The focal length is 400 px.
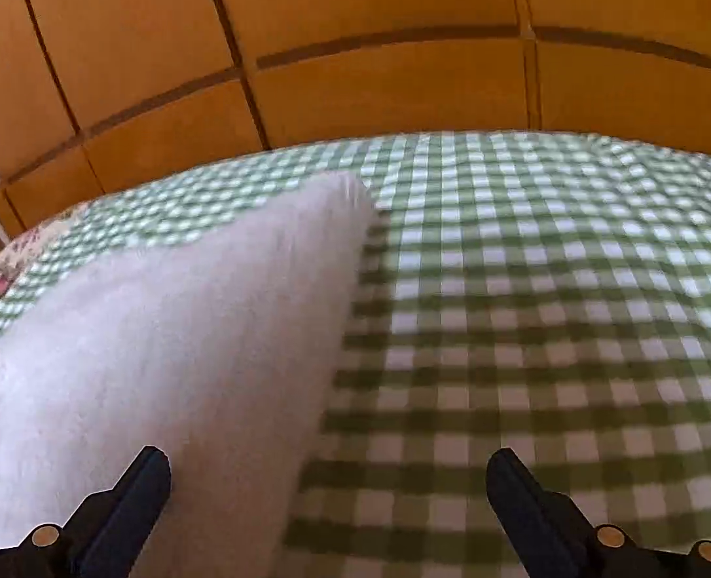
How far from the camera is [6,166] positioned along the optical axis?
26.88 inches

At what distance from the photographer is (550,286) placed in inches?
8.38

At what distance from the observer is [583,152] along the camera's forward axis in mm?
367

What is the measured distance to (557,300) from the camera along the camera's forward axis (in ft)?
0.67

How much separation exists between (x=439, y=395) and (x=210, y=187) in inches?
16.59

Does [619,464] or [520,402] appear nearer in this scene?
[619,464]

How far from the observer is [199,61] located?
0.50m

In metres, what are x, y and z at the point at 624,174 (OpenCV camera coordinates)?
(0.263, -0.120, 0.321)

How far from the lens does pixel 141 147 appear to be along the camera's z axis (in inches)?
24.11

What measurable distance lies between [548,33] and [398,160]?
0.27 meters

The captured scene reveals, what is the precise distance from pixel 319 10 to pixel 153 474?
53.8cm

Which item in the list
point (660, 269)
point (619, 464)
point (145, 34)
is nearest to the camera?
point (619, 464)

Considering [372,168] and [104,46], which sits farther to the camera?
[104,46]

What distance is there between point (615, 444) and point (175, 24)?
2.212ft

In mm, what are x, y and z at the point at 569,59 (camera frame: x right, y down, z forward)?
(269, -297, 397)

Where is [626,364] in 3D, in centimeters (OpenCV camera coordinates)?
(13.1, 3.1, 16.0)

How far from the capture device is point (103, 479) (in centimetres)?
9.7

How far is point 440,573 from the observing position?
0.368 feet

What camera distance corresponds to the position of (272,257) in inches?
7.34

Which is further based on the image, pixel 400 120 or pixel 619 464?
pixel 400 120

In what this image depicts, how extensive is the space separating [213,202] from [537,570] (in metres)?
0.46

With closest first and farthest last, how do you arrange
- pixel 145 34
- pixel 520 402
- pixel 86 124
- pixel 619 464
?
pixel 619 464 → pixel 520 402 → pixel 145 34 → pixel 86 124

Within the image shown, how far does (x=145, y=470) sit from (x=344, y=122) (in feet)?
1.74
